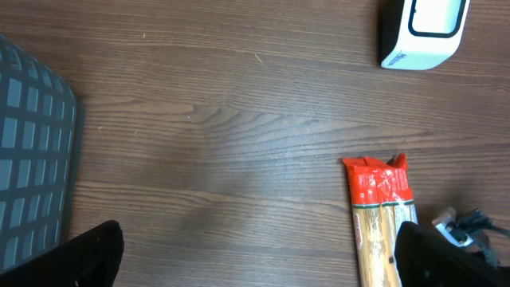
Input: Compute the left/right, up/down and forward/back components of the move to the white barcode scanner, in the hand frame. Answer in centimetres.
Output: right: 22.4, up: 6.7, forward: 31.1
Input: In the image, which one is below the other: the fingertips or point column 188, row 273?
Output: point column 188, row 273
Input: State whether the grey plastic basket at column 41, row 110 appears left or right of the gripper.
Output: left
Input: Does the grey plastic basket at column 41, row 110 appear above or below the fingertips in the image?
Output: above
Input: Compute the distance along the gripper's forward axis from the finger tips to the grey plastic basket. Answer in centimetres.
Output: 19.0
